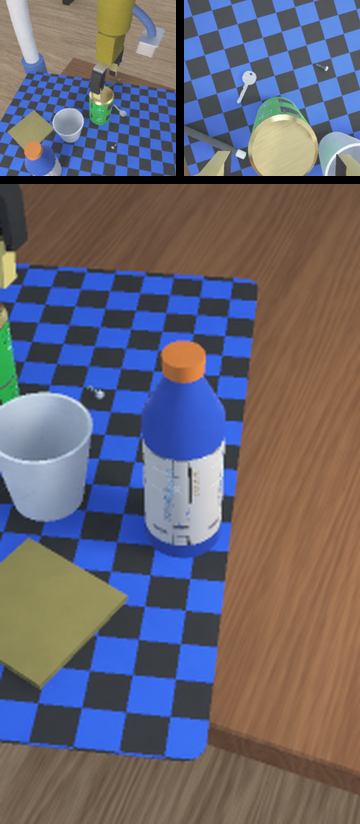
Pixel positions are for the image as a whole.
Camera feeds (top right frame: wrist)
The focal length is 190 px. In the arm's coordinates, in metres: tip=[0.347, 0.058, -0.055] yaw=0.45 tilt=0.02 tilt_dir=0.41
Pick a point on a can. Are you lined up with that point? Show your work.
Can: pixel (282, 143)
Going straight down, the gripper lands at: (280, 143)
Offset right in the picture ≈ 0.001 m
Offset up in the picture ≈ 0.000 m
Picture right, in the arm's axes = (cos(yaw), sin(yaw)) = (cos(0.45), sin(0.45)) = (0.900, 0.435)
Picture up, in the arm's axes = (-sin(yaw), cos(yaw)) = (-0.435, 0.900)
Move = offset right * picture right + offset up * picture up = 0.001 * (0.900, 0.435) + 0.000 * (-0.435, 0.900) = (0.001, 0.000) m
Target = tip + move = (0.347, 0.058) + (0.001, 0.000) = (0.348, 0.058) m
Length of the move = sqrt(0.001^2 + 0.000^2) = 0.001 m
Lined up (within 0.02 m)? 0.001 < 0.02, so yes
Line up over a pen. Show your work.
Pen: pixel (202, 137)
Going straight down, the gripper lands at: (280, 143)
Offset right in the picture ≈ -0.108 m
Offset up in the picture ≈ -0.038 m (measured in the arm's xy plane; from this camera angle, the point appears above the landing spot)
Picture right, in the arm's axes = (cos(yaw), sin(yaw)) = (cos(0.45), sin(0.45)) = (0.900, 0.435)
Picture up, in the arm's axes = (-sin(yaw), cos(yaw)) = (-0.435, 0.900)
Move = offset right * picture right + offset up * picture up = -0.108 * (0.900, 0.435) + (-0.038) * (-0.435, 0.900) = (-0.081, -0.081) m
Target = tip + move = (0.347, 0.058) + (-0.081, -0.081) = (0.266, -0.023) m
Length of the move = sqrt((-0.081)^2 + (-0.081)^2) = 0.115 m
Lined up before the move (within 0.02 m)? 0.115 >= 0.02, so no
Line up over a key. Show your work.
Key: pixel (247, 82)
Going straight down, the gripper lands at: (280, 143)
Offset right in the picture ≈ -0.046 m
Offset up in the picture ≈ 0.047 m
Picture right, in the arm's axes = (cos(yaw), sin(yaw)) = (cos(0.45), sin(0.45)) = (0.900, 0.435)
Picture up, in the arm's axes = (-sin(yaw), cos(yaw)) = (-0.435, 0.900)
Move = offset right * picture right + offset up * picture up = -0.046 * (0.900, 0.435) + 0.047 * (-0.435, 0.900) = (-0.062, 0.022) m
Target = tip + move = (0.347, 0.058) + (-0.062, 0.022) = (0.285, 0.080) m
Length of the move = sqrt((-0.062)^2 + 0.022^2) = 0.066 m
Lined up before the move (within 0.02 m)? 0.066 >= 0.02, so no
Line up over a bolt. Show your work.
Bolt: pixel (324, 67)
Going straight down, the gripper lands at: (280, 143)
Offset right in the picture ≈ 0.073 m
Offset up in the picture ≈ 0.073 m
Picture right, in the arm's axes = (cos(yaw), sin(yaw)) = (cos(0.45), sin(0.45)) = (0.900, 0.435)
Picture up, in the arm's axes = (-sin(yaw), cos(yaw)) = (-0.435, 0.900)
Move = offset right * picture right + offset up * picture up = 0.073 * (0.900, 0.435) + 0.073 * (-0.435, 0.900) = (0.034, 0.097) m
Target = tip + move = (0.347, 0.058) + (0.034, 0.097) = (0.381, 0.155) m
Length of the move = sqrt(0.034^2 + 0.097^2) = 0.103 m
Lined up before the move (within 0.02 m)? 0.103 >= 0.02, so no
